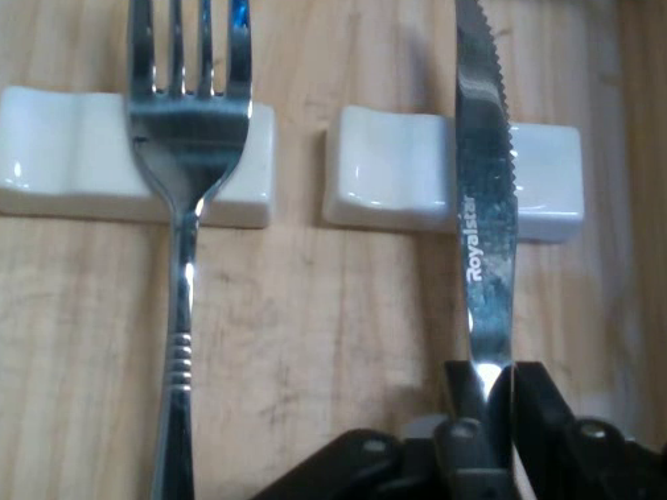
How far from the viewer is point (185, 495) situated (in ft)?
0.63

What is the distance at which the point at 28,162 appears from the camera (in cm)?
21.1

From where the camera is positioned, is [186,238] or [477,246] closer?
[477,246]

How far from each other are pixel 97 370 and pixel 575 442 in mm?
128

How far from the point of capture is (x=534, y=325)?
0.752 ft

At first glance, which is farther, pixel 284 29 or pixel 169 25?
pixel 284 29

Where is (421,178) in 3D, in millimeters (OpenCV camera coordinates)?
(25, -20, 222)

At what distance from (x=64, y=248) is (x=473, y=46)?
0.402ft

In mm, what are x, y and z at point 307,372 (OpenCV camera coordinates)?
(-7, 33, 215)

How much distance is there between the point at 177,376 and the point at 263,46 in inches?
4.23

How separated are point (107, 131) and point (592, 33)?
159 millimetres

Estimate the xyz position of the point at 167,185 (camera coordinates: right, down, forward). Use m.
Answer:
(-0.043, -0.017, 0.210)

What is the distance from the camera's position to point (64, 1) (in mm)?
249

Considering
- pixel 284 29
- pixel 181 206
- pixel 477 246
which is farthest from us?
pixel 284 29

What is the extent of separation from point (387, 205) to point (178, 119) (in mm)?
60

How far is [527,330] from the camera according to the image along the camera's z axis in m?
0.23

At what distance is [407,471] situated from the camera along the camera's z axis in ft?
0.44

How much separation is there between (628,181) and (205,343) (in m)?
0.14

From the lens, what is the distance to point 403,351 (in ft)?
0.72

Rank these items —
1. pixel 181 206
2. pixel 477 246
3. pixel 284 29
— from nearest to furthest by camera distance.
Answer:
pixel 477 246
pixel 181 206
pixel 284 29

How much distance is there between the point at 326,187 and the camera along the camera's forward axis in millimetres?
227

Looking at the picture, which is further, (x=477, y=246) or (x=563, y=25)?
(x=563, y=25)

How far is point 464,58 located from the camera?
212 millimetres
